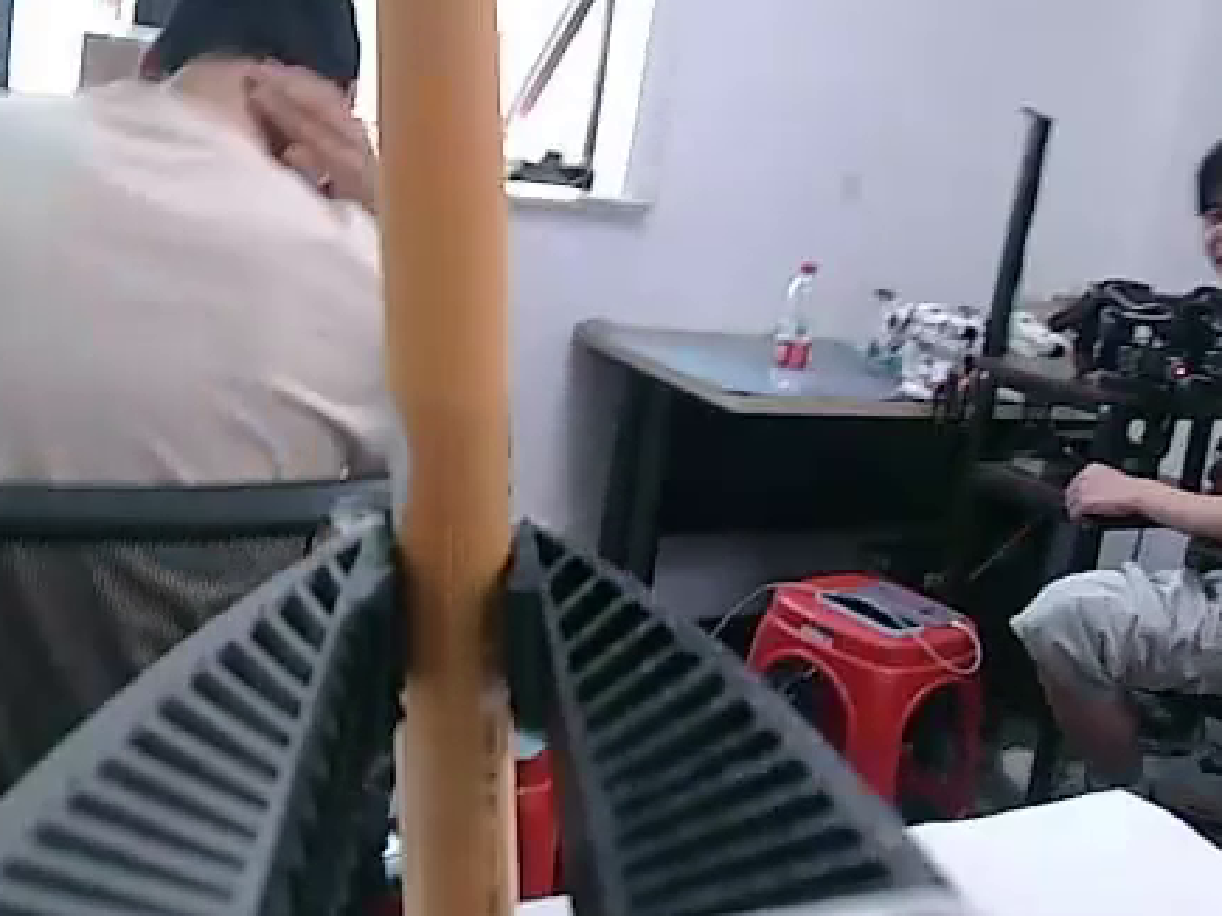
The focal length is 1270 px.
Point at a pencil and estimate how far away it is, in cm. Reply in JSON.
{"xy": [436, 105], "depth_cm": 11.0}
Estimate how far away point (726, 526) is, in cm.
280.2
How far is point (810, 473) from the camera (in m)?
2.843
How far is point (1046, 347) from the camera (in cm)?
271.4
